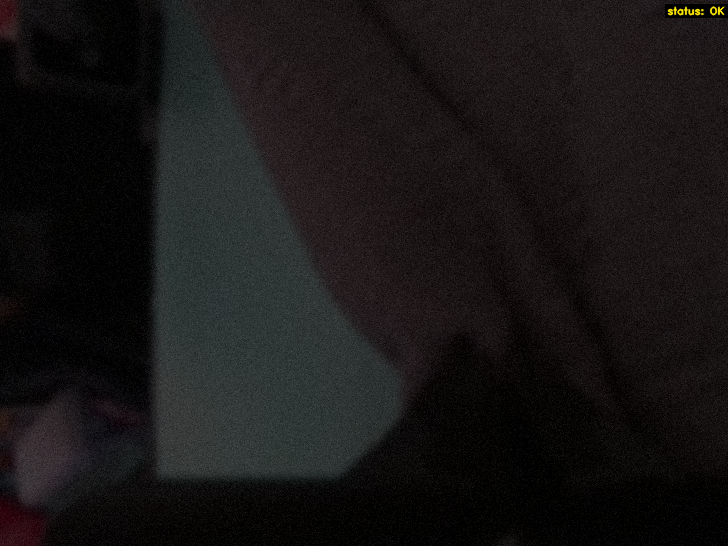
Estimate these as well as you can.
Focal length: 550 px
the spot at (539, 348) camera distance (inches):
4.1
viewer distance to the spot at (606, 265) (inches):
4.1
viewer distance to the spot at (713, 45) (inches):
3.6
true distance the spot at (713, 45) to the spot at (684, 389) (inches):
2.4
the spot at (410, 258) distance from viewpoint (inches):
4.4
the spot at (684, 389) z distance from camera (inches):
3.6
